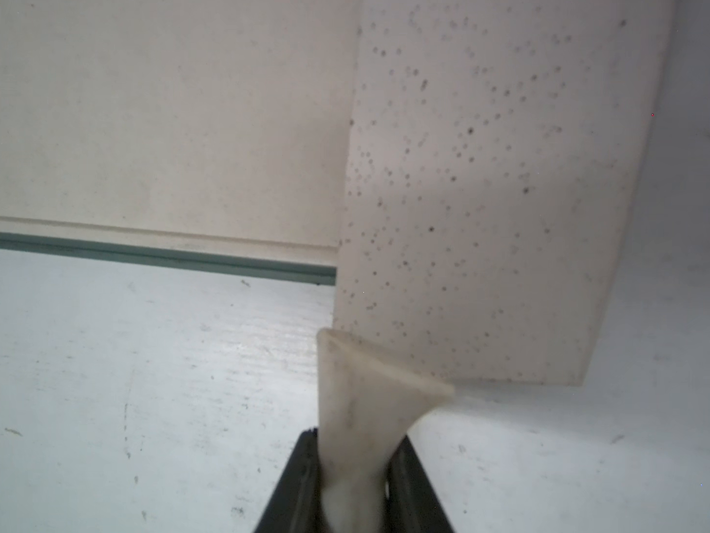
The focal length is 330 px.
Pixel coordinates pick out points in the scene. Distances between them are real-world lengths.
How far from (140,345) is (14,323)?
65 millimetres

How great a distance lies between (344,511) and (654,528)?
120mm

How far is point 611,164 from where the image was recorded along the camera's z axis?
7.9cm

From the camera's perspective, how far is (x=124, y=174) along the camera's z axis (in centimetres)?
11.9

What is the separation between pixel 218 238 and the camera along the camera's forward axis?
4.73 inches

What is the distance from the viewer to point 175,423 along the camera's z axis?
14.3 centimetres

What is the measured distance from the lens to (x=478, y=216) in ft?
0.268

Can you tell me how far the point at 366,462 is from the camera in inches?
2.97

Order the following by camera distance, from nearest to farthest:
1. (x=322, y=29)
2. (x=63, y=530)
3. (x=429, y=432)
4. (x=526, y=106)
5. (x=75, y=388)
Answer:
(x=526, y=106)
(x=322, y=29)
(x=429, y=432)
(x=75, y=388)
(x=63, y=530)

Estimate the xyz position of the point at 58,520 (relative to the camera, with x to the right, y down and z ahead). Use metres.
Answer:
(-0.157, 0.125, 0.168)

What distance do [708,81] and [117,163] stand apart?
0.608 ft

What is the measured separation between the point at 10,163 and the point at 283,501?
0.521ft

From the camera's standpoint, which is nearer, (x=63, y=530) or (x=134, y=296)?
(x=134, y=296)

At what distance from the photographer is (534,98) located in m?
0.077

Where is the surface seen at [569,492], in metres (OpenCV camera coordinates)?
(0.076, 0.075, 0.121)

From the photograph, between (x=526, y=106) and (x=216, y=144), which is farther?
(x=216, y=144)

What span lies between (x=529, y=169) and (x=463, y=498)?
0.379ft

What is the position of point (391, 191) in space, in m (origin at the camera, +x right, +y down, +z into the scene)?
(0.009, -0.017, 0.081)

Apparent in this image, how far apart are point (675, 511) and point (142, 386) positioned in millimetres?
207

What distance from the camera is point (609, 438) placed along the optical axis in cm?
11.4

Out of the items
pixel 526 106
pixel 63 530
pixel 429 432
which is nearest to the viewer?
pixel 526 106

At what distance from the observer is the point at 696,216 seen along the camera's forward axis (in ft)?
0.319

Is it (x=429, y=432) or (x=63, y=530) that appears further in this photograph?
(x=63, y=530)
